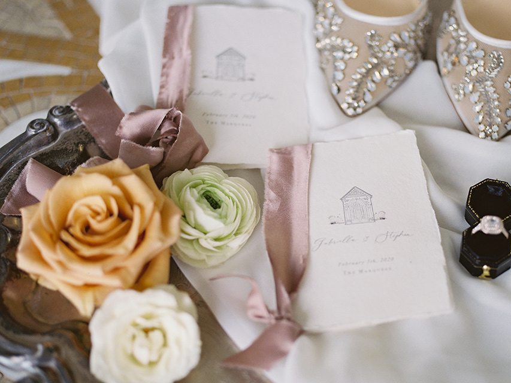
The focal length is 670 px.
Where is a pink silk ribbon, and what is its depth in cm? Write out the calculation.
Pixel: (281, 255)
Edge pixels: (265, 368), (295, 146)
Size in pixels = sqrt((295 - 265)^2 + (368 - 146)^2) = 224 px
True size: about 20.0 cm
Depth = focal length * true size / size in pixels = 670 * 20.0 / 224 = 59.8 cm
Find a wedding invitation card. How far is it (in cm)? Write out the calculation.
Pixel: (371, 236)
Edge pixels: (369, 324), (372, 137)
Size in pixels = sqrt((372 - 369)^2 + (324 - 137)^2) = 187 px
True size: about 16.7 cm
Depth = focal length * true size / size in pixels = 670 * 16.7 / 187 = 59.8 cm
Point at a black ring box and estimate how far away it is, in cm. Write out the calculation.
Pixel: (481, 243)
Edge pixels: (483, 277), (494, 179)
Size in pixels = sqrt((494 - 483)^2 + (277 - 179)^2) = 99 px
True size: about 8.7 cm
Depth = focal length * true size / size in pixels = 670 * 8.7 / 99 = 58.9 cm
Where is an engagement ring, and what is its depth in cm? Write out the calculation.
Pixel: (491, 225)
Edge pixels: (477, 224), (507, 230)
Size in pixels = sqrt((507 - 477)^2 + (230 - 224)^2) = 31 px
True size: about 2.5 cm
Depth = focal length * true size / size in pixels = 670 * 2.5 / 31 = 54.0 cm
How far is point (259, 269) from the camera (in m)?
0.596
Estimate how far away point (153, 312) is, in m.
0.504
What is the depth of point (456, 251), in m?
0.604
